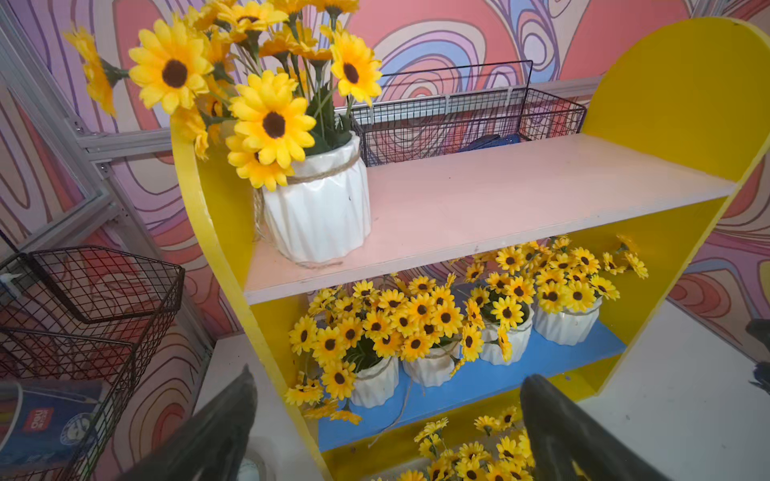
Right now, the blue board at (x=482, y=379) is 37.1 cm from the gripper tips.
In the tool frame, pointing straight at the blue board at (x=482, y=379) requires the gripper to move down.
